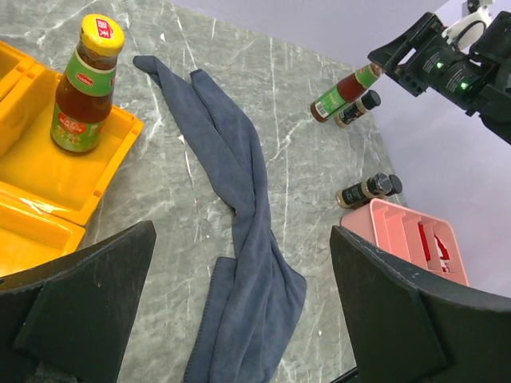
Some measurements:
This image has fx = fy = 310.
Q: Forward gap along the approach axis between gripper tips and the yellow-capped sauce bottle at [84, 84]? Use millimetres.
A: 171 millimetres
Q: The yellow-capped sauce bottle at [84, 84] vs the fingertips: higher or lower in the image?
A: higher
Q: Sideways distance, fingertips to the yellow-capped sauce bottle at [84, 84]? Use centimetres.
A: left by 15.1 centimetres
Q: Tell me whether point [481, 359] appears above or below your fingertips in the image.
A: below
